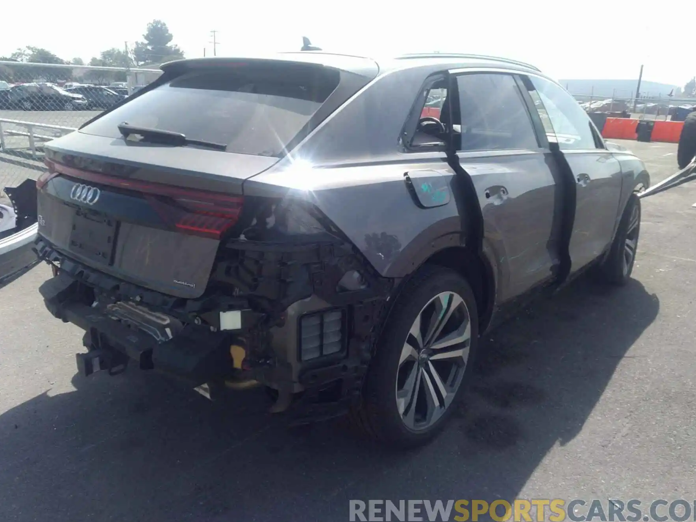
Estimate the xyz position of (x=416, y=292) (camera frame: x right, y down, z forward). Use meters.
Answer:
(0.32, 0.14, 2.77)

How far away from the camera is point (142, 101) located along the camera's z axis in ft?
10.6

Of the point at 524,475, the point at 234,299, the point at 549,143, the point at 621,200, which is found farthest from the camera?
the point at 621,200

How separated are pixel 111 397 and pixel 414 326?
6.04 ft

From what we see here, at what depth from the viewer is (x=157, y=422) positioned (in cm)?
322

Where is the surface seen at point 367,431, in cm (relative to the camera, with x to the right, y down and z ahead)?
(9, 80, 284)

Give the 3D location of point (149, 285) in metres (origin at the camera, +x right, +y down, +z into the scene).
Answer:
(-0.83, 0.10, 2.55)

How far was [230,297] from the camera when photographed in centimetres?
233

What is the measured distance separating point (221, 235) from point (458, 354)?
1517 mm

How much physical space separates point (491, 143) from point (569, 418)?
1.62m

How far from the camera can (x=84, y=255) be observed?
2878mm

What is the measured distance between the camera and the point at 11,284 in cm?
516

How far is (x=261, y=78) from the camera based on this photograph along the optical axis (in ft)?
9.61

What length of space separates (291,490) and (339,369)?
69 cm

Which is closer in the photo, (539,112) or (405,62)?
(405,62)

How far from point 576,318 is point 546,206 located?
146 cm

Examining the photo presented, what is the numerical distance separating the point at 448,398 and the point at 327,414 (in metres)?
0.91

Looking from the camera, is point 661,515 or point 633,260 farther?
point 633,260

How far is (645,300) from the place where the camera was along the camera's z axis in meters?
5.15

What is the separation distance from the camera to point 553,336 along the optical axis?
175 inches

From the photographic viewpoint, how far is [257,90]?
2.86 meters

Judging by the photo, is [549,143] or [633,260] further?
[633,260]

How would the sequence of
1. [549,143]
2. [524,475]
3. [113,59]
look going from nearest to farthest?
[524,475], [549,143], [113,59]
